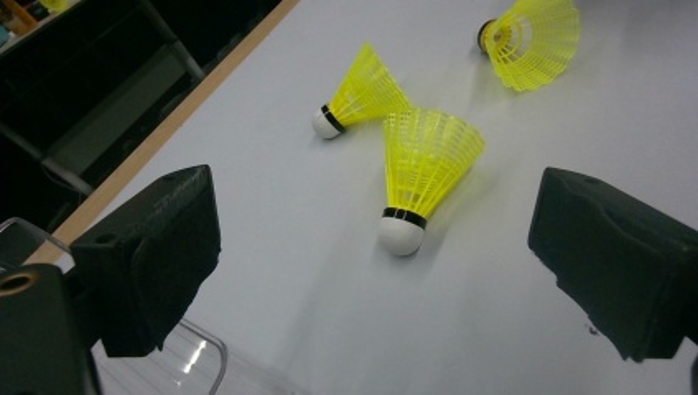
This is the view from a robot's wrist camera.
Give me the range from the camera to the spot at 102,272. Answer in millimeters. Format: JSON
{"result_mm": 61}
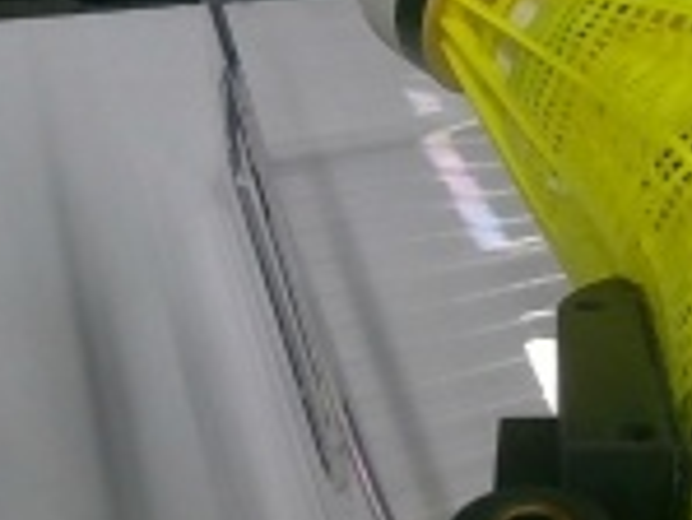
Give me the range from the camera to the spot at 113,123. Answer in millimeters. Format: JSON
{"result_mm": 289}
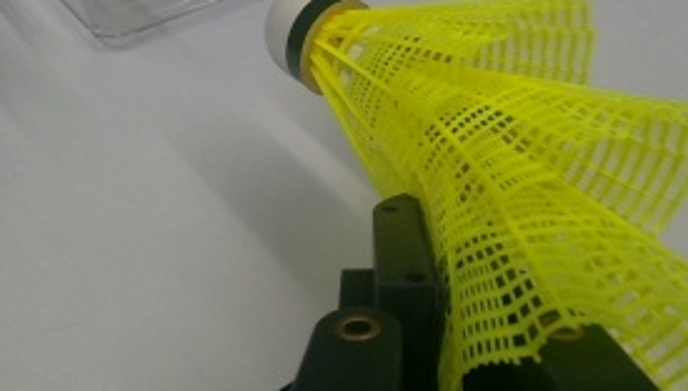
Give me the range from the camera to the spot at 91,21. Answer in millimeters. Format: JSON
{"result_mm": 223}
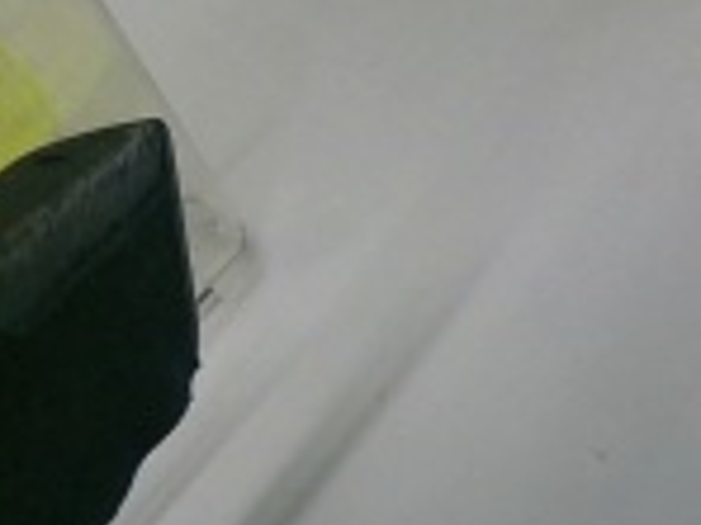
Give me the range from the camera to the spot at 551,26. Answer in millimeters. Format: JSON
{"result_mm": 217}
